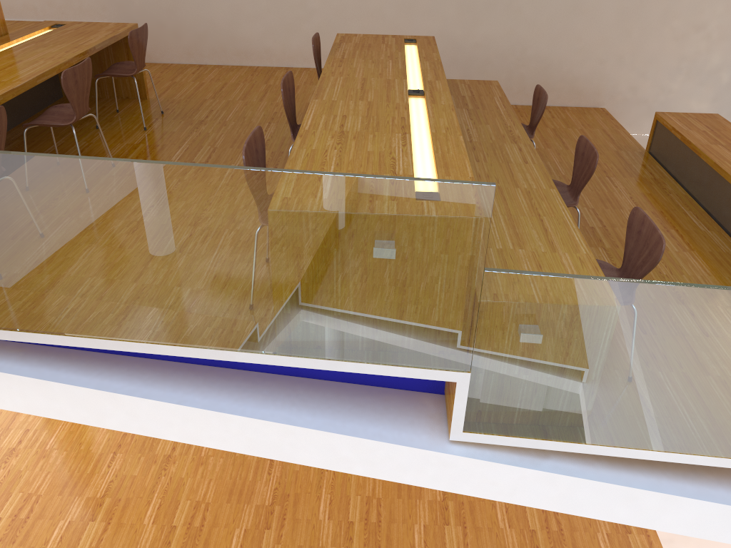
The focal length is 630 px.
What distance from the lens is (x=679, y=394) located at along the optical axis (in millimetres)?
2356

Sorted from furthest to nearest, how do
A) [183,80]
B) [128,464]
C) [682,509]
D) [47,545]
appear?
[183,80] > [128,464] > [47,545] > [682,509]

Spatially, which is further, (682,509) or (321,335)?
(682,509)

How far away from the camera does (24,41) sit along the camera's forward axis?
4.56m

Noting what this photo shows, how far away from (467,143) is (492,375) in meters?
1.78

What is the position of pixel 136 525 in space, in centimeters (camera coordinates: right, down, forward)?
(-182, 200, 503)

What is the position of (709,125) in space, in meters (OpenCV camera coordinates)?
(2.73, -1.18, 5.02)

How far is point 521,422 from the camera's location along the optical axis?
8.25 ft

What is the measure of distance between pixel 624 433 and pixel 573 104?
486 centimetres

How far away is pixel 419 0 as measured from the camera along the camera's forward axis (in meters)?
6.10

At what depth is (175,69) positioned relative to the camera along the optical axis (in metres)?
6.28

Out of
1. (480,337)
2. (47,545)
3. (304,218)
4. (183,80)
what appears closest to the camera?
(304,218)

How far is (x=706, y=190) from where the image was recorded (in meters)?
4.46

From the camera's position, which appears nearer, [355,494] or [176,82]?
[355,494]

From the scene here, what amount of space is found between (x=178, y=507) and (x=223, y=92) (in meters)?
3.56

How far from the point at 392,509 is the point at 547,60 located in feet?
14.8

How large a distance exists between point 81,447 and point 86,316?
3802 millimetres

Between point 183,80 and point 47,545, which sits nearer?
point 47,545

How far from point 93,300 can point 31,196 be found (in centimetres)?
45

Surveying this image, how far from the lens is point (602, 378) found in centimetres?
236

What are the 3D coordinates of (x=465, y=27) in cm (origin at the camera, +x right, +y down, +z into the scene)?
(98, -242, 621)

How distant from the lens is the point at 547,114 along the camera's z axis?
631cm

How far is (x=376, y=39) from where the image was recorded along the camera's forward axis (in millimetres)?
4761
